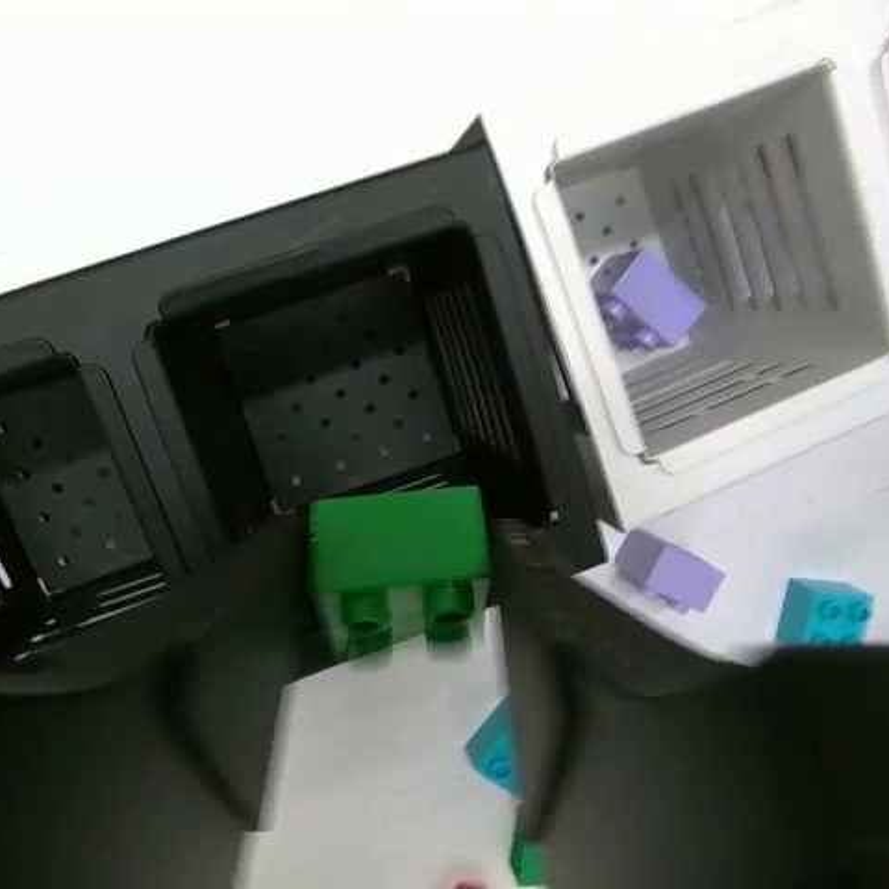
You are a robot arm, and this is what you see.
Towing the green brick located at <402, 560> and the light blue lego located at <826, 612> away from the lens together, is the light blue lego located at <826, 612> the trailing one? Format: JSON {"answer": "no"}
Viewed from the camera, which direction does the light blue lego located at <826, 612> move if it trades places with the lilac brick located at <673, 575>: left or right? Format: JSON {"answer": "left"}
If a cloth were dragged sideways across the view toward the left, which would be the final one it met, the green brick located at <402, 560> or the lilac brick located at <673, 575>? Format: JSON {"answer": "the green brick"}
To push the green brick located at <402, 560> away from the light blue lego located at <826, 612>, which side of the green brick located at <402, 560> does my hand go on, right or left, from the camera's view? Format: JSON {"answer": "right"}
Would a student be correct in claiming the camera is closer to the lilac brick located at <673, 575> than to the green brick located at <402, 560>? Format: JSON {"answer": "no"}
